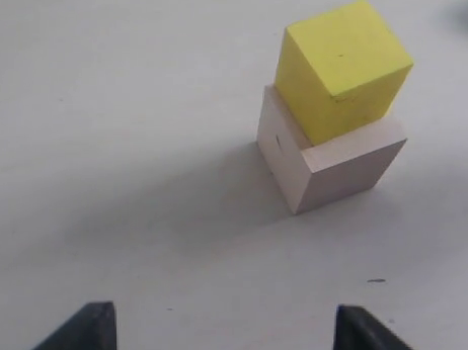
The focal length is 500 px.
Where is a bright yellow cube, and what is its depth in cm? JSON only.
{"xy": [342, 69], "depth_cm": 30.6}
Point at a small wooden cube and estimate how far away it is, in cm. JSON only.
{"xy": [322, 174], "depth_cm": 35.5}
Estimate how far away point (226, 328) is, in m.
0.375
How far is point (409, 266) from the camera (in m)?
0.400
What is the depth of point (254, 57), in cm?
48.3
